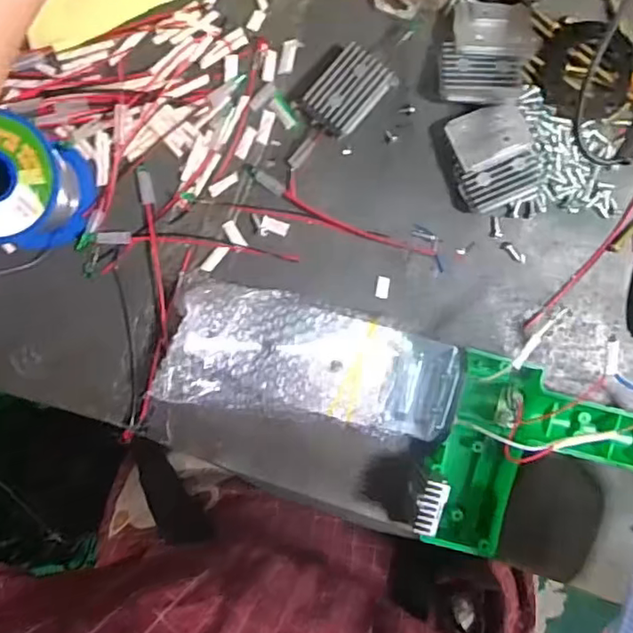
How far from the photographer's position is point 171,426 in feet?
1.205

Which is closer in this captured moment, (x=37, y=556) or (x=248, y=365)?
(x=248, y=365)

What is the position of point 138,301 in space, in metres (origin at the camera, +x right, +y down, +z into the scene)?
(-0.109, -0.009, 0.361)

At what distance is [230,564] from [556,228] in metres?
0.275

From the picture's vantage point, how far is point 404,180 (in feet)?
1.187

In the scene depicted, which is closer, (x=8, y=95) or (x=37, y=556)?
(x=8, y=95)

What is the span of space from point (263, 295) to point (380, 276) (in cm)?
7.4

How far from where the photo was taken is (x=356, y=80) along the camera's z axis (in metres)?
0.338

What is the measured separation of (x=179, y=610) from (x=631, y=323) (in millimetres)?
311

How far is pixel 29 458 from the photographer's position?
0.491m

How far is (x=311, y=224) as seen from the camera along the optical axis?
36.0 centimetres

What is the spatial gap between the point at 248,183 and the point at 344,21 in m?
0.111

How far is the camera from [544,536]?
390mm

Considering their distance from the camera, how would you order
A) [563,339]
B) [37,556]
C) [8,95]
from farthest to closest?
1. [37,556]
2. [563,339]
3. [8,95]

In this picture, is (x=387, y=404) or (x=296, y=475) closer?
(x=387, y=404)

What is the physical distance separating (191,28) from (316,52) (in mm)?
74

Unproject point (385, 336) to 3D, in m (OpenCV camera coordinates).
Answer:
(0.040, 0.012, 0.341)

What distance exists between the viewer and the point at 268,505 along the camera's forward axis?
452 millimetres

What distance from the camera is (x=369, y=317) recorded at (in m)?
0.348

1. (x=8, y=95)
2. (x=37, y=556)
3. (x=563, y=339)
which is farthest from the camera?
(x=37, y=556)

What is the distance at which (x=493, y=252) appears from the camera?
0.367m

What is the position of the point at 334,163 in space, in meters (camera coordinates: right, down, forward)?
(0.011, -0.092, 0.356)

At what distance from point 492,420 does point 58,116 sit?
316mm
